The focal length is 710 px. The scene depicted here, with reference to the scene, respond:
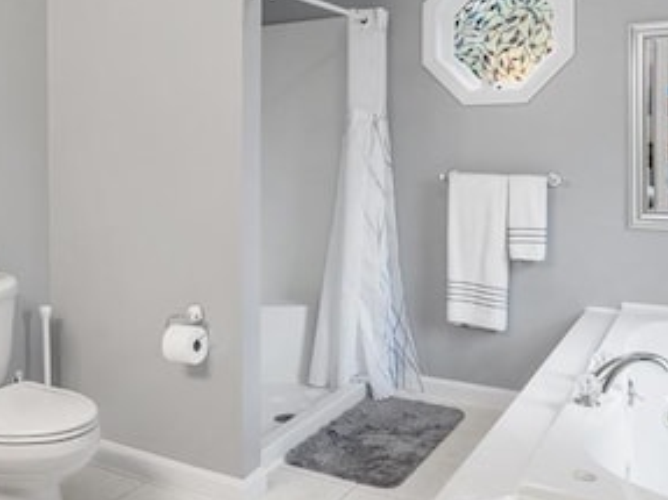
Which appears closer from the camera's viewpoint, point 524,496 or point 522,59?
point 524,496

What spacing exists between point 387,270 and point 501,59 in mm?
1077

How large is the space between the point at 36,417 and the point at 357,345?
1527mm

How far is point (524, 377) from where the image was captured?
3.24m

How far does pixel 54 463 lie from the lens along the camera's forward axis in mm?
1970

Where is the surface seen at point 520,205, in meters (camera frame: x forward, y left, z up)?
(3.04, -0.79, 0.20)

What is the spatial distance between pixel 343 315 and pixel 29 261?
1324mm

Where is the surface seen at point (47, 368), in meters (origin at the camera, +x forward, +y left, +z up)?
(2.61, 1.05, -0.43)

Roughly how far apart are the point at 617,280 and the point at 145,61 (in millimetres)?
2072

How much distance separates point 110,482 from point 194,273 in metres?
0.81

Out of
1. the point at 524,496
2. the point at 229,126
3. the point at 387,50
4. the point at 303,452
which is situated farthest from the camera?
the point at 387,50

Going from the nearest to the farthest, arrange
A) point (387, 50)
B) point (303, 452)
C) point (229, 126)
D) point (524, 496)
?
point (524, 496) → point (229, 126) → point (303, 452) → point (387, 50)

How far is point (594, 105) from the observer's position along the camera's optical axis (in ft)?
9.71

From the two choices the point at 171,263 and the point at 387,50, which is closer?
the point at 171,263

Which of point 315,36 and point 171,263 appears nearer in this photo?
point 171,263

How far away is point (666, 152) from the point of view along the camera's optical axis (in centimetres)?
286

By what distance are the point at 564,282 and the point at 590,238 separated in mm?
219

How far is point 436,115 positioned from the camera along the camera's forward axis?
10.8 ft

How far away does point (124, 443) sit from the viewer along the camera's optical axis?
2636mm

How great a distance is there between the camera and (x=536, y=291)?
316 centimetres

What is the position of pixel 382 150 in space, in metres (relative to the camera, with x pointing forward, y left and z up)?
(3.20, -0.22, 0.46)

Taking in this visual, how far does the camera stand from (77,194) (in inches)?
104

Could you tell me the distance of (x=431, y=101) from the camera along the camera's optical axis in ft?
10.8
